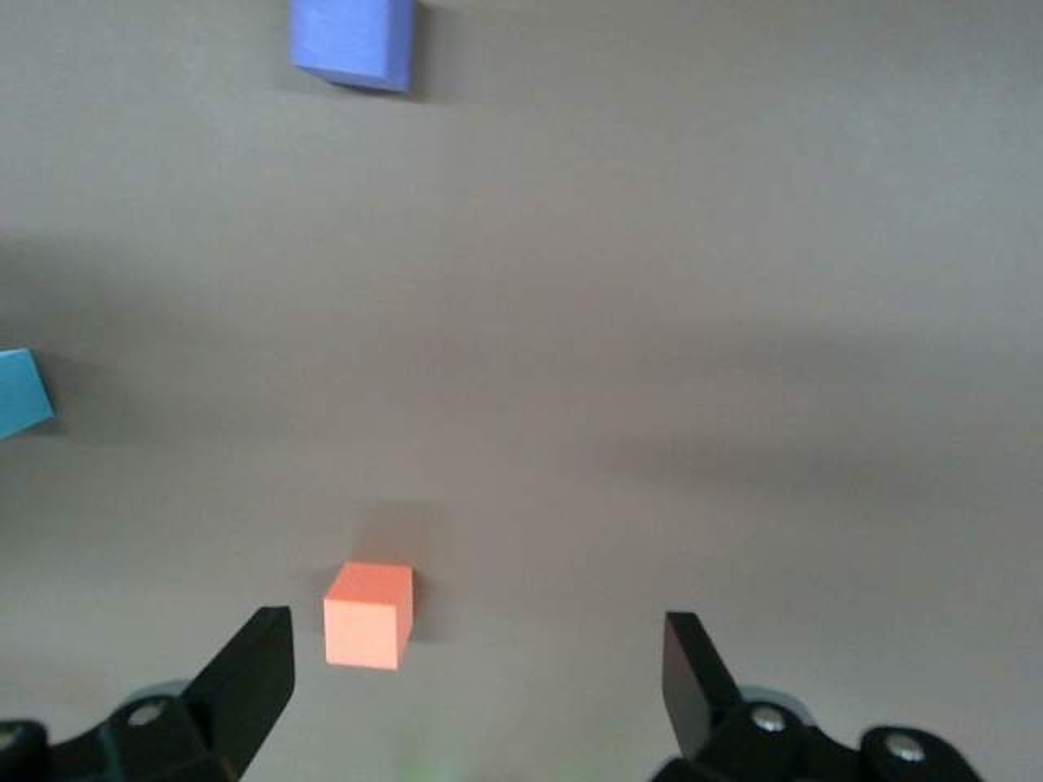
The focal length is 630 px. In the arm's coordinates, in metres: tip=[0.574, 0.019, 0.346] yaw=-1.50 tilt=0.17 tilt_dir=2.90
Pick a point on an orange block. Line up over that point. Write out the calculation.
Orange block: at (370, 616)
Where the gripper would land: (530, 347)
Offset right in the image ≈ -0.130 m
Offset up in the image ≈ -0.214 m
Image right, in the arm's axes = (cos(yaw), sin(yaw)) = (cos(-1.50), sin(-1.50)) = (0.071, -0.997)
Image up, in the arm's axes = (-sin(yaw), cos(yaw)) = (0.997, 0.071)
Move = offset right × image right + offset up × image up = -0.130 × (0.071, -0.997) + (-0.214) × (0.997, 0.071) = (-0.223, 0.114) m
Target = tip + move = (0.574, 0.019) + (-0.223, 0.114) = (0.351, 0.133) m
Distance to move = √((-0.223)² + 0.114²) = 0.250 m
Lined up already (within 0.02 m)? 0.250 ≥ 0.02, so no
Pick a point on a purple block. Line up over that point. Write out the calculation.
Purple block: at (354, 41)
Where the gripper would land: (530, 347)
Offset right in the image ≈ -0.106 m
Offset up in the image ≈ 0.205 m
Image right, in the arm's axes = (cos(yaw), sin(yaw)) = (cos(-1.50), sin(-1.50)) = (0.071, -0.997)
Image up, in the arm's axes = (-sin(yaw), cos(yaw)) = (0.997, 0.071)
Move = offset right × image right + offset up × image up = -0.106 × (0.071, -0.997) + 0.205 × (0.997, 0.071) = (0.197, 0.120) m
Target = tip + move = (0.574, 0.019) + (0.197, 0.120) = (0.771, 0.139) m
Distance to move = √(0.197² + 0.120²) = 0.231 m
Lined up already (within 0.02 m)? 0.231 ≥ 0.02, so no
